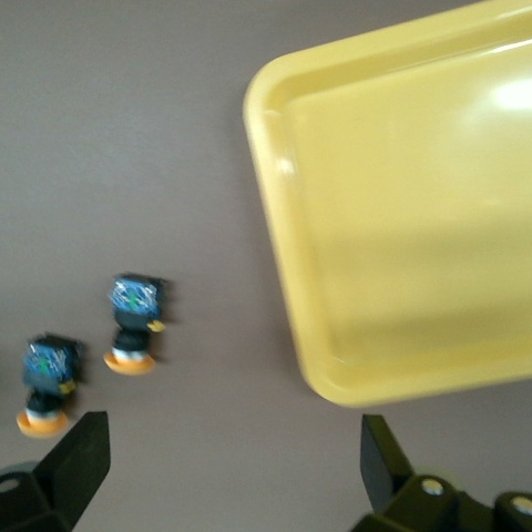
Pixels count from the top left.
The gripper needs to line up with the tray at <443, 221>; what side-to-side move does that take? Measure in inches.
5.9 inches to the right
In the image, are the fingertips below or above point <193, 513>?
above
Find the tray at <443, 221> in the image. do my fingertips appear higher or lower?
lower
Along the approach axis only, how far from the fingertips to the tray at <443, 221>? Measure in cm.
roughly 18.1 centimetres
